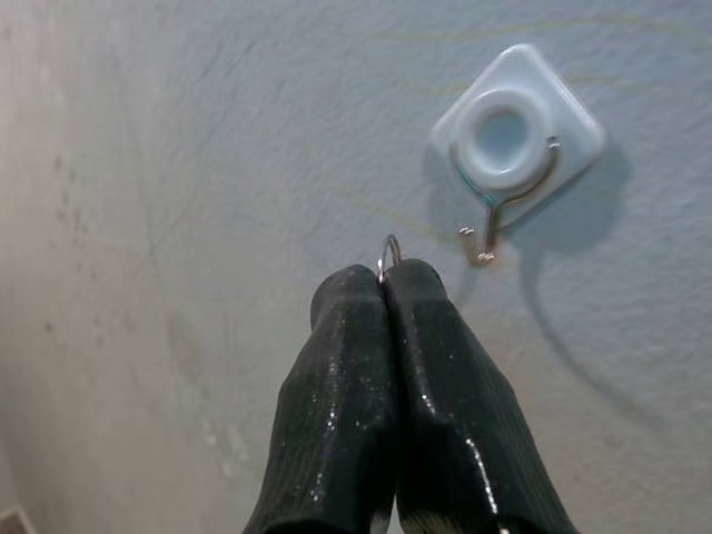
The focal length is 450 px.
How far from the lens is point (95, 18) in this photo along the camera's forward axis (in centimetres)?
28.1

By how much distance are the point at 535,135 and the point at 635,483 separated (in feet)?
0.340

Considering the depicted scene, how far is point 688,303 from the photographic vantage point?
110 millimetres

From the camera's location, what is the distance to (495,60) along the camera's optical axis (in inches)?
4.92

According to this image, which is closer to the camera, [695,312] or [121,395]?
[695,312]

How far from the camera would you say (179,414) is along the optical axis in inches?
14.09

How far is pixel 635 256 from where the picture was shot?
0.376 ft

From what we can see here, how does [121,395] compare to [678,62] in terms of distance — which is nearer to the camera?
[678,62]

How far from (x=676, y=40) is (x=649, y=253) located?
0.161 ft

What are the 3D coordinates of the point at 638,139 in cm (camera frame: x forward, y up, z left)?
(10.9, 3.0, -6.9)

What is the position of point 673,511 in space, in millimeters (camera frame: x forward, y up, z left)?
(124, -68, -88)

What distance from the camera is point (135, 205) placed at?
311mm

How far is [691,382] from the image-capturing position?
0.372 ft

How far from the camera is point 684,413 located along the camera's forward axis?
0.382ft

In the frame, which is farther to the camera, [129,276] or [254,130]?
[129,276]

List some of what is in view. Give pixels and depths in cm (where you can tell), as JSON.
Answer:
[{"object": "hook", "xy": [490, 228], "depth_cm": 13.8}, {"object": "thin silver key ring", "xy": [388, 254]}]

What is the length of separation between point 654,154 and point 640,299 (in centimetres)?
3.7

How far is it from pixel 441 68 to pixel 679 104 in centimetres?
6.5
